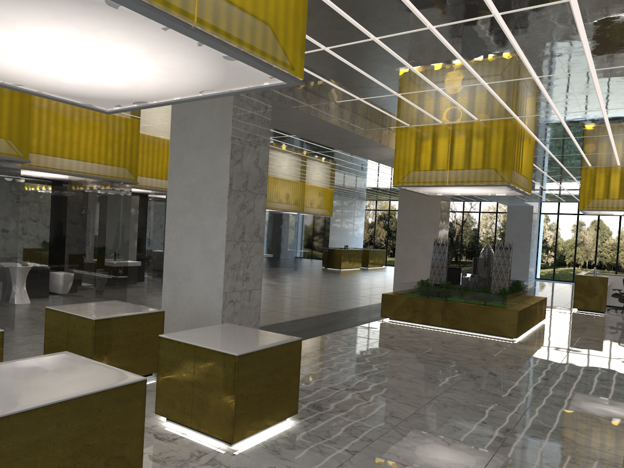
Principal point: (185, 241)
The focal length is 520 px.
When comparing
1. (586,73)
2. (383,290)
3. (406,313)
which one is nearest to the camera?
(586,73)

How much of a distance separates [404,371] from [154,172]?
11.8 meters

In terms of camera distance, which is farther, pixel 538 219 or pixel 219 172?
pixel 538 219

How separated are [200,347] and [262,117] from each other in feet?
19.5

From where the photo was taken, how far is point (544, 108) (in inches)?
493

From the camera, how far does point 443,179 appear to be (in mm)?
14767

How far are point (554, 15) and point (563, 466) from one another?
609 centimetres

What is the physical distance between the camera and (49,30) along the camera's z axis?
4.26 meters

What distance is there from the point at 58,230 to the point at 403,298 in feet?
37.5

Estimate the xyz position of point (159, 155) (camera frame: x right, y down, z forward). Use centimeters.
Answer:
(-97, -323, 1948)

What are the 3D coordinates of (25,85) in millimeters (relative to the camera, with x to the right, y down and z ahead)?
(-1861, -1827, 6056)

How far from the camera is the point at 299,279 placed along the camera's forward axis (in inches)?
1135

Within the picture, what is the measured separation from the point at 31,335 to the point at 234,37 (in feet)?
29.3

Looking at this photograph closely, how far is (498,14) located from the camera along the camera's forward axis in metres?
7.60

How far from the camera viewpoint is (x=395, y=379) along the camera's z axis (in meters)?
9.58

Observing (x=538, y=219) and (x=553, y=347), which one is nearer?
(x=553, y=347)

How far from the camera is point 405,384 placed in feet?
30.5

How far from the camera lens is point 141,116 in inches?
627

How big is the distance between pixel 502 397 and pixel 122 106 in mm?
7866

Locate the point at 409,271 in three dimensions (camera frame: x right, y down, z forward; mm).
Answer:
(9043, 1196, 21046)

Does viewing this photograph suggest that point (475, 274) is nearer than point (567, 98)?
No

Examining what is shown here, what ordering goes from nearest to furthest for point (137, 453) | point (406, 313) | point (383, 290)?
point (137, 453) < point (406, 313) < point (383, 290)

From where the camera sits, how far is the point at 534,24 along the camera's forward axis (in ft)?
25.4
